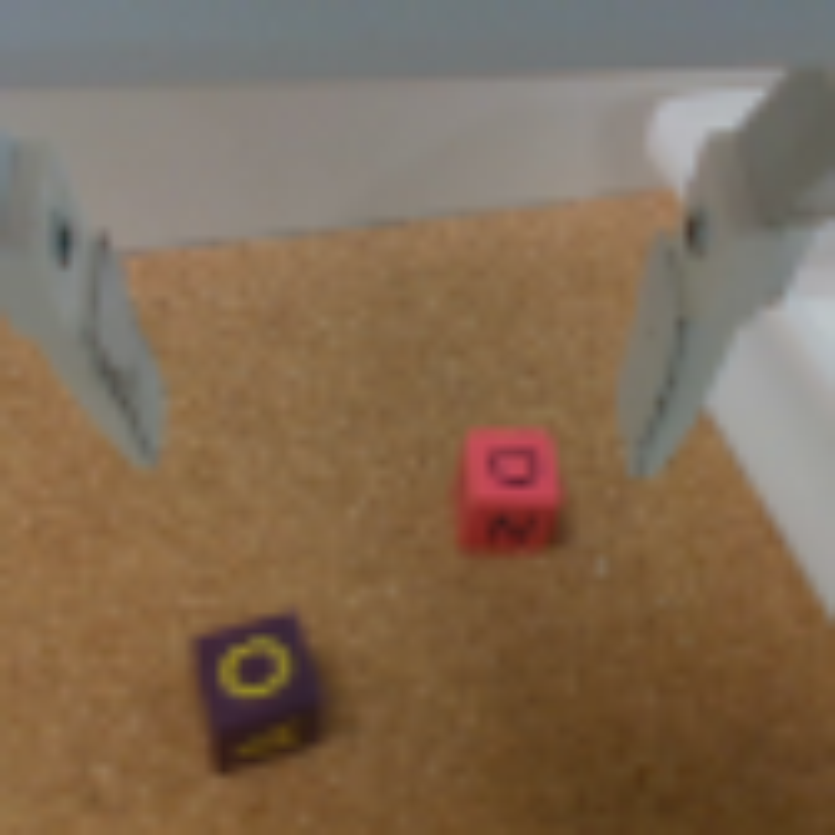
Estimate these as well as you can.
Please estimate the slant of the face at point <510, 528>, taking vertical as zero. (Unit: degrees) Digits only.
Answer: 4
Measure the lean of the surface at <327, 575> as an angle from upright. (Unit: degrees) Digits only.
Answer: 90
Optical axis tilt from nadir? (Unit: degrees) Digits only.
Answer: 39
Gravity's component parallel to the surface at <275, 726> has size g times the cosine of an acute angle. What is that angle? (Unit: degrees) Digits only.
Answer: 6
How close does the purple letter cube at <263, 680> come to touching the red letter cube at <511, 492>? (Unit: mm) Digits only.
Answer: 81
